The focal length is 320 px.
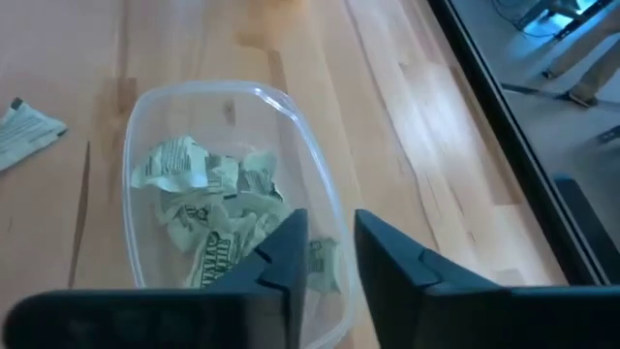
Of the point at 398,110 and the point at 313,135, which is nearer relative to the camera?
the point at 313,135

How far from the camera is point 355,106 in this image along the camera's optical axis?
0.901 ft

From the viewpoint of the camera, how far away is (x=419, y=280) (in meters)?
0.063

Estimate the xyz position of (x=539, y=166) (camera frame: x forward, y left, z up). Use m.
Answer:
(0.303, -0.223, 0.008)

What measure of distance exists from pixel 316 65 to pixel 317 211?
14.0 cm

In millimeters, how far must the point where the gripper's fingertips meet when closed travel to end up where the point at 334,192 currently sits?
117

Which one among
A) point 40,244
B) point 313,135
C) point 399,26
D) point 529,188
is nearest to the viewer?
point 40,244

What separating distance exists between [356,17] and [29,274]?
0.342m

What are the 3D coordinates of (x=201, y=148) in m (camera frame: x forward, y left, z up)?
(0.157, 0.054, 0.013)

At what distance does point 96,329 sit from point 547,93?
288.5 centimetres

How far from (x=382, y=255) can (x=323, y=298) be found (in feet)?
0.389

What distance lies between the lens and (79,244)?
0.512 feet

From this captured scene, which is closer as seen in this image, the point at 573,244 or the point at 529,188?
the point at 573,244

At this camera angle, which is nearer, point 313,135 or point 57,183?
point 57,183

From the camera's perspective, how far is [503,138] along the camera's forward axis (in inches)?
12.69

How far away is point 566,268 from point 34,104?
1.335 feet

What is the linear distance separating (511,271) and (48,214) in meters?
0.311

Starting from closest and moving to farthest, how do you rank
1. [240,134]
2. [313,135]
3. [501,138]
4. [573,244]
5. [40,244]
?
[40,244] < [240,134] < [313,135] < [573,244] < [501,138]

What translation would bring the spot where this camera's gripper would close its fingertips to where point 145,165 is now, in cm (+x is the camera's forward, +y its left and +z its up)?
(3.5, 8.5, 2.3)

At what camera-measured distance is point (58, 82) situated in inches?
7.48

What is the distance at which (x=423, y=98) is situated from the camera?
1.034 feet

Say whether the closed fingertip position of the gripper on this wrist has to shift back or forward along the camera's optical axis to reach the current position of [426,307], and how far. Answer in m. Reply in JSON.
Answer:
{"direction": "back", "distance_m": 0.049}

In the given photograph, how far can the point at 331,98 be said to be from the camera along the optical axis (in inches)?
10.58

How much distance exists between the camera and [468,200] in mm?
270

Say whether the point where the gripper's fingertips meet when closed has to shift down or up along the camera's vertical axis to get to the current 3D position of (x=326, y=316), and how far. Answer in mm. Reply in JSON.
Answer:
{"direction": "down", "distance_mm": 64}

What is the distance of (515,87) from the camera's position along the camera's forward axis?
2.140m

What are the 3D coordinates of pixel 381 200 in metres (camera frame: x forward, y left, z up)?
(0.237, -0.054, -0.020)
